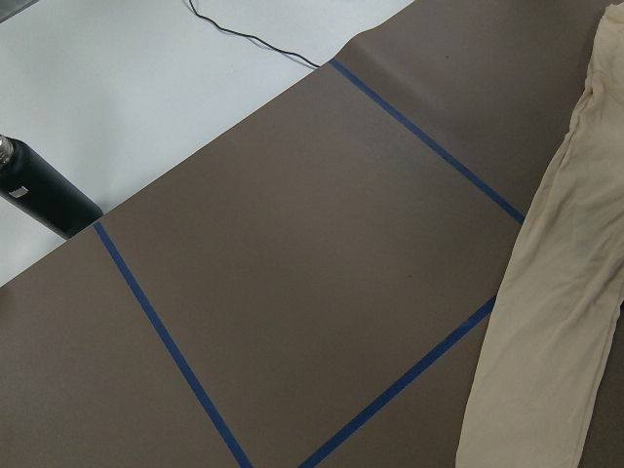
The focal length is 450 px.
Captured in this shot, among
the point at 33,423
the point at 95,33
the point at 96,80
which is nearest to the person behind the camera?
the point at 33,423

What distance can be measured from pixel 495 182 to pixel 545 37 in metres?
0.252

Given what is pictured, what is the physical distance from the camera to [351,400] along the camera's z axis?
0.464 meters

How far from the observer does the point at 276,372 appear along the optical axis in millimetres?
486

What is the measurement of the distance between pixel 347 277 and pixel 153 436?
0.875 feet

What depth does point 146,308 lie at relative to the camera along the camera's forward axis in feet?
1.760

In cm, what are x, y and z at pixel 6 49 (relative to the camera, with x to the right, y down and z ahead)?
(-63.7, -39.0, 93.7)

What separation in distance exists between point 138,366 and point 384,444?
279mm

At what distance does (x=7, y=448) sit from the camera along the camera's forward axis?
48.8 cm

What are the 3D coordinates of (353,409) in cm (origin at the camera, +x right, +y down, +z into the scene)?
(4.1, 17.5, 46.0)

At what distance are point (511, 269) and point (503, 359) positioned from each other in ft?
0.325

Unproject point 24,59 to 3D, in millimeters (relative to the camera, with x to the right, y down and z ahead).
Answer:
(-583, -359, 914)

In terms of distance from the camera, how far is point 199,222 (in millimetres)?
577

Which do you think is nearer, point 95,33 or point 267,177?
point 267,177

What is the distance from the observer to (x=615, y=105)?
56.6 centimetres

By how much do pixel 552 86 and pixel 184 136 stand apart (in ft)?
1.847

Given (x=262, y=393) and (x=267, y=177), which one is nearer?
(x=262, y=393)

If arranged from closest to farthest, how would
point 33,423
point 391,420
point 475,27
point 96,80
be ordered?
point 391,420 < point 33,423 < point 475,27 < point 96,80

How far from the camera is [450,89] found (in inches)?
24.16

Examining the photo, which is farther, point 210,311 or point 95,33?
point 95,33

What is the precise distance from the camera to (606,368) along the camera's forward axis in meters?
0.445

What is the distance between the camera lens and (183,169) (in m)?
0.616

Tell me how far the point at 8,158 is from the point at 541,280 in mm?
634
